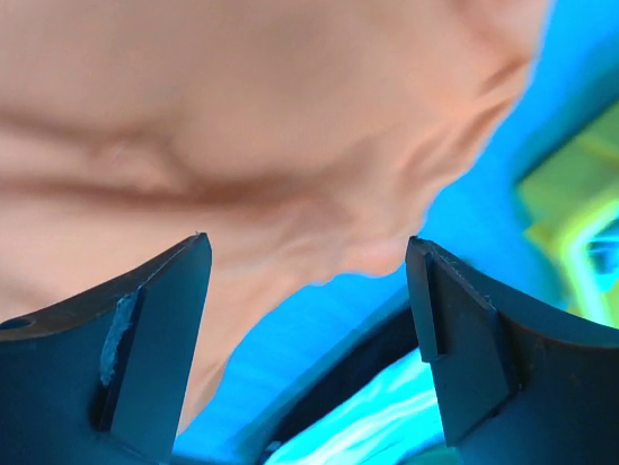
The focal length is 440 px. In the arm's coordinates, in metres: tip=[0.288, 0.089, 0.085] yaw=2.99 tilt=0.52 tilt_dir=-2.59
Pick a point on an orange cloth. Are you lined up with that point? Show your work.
Orange cloth: pixel (272, 87)
Spot straight below the gripper: (249, 156)
Error right in the image: about 0.011 m
Error up in the image: about 0.032 m
Image right, in the arm's axes = (cos(yaw), sin(yaw)) = (cos(2.99), sin(2.99)) = (-0.989, 0.151)
Image up, in the arm's axes = (-sin(yaw), cos(yaw)) = (-0.151, -0.989)
Move = error right * image right + error up * image up = 0.011 * (-0.989, 0.151) + 0.032 * (-0.151, -0.989) = (-0.016, -0.030) m
Target = tip + move = (0.288, 0.089) + (-0.016, -0.030) = (0.272, 0.059) m
Length of the move = sqrt((-0.016)^2 + (-0.030)^2) = 0.034 m
Lined up (within 0.02 m)? 0.034 >= 0.02, so no
